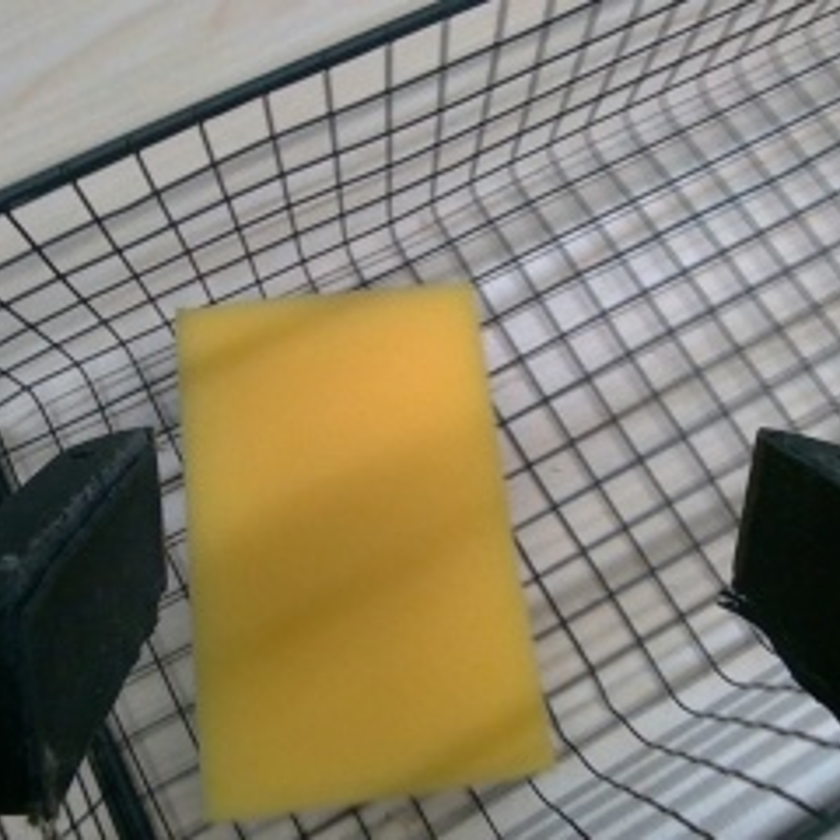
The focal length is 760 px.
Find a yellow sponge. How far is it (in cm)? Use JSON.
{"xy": [351, 540], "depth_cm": 15.4}
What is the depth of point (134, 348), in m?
0.206
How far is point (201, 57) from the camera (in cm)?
23.1
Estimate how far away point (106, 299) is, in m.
0.210
